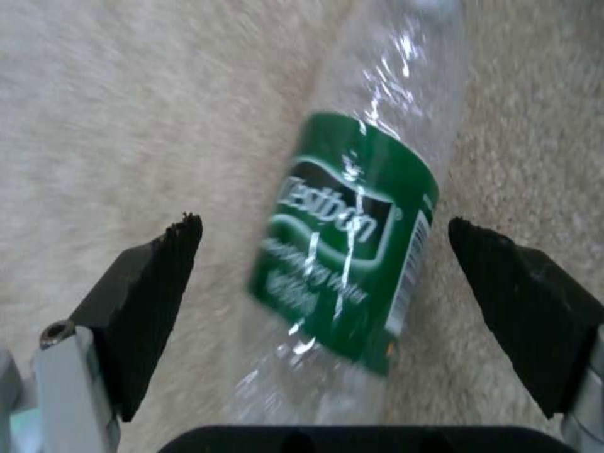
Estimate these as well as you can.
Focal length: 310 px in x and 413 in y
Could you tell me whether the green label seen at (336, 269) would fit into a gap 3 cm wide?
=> No
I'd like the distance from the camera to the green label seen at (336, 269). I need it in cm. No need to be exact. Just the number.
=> 11
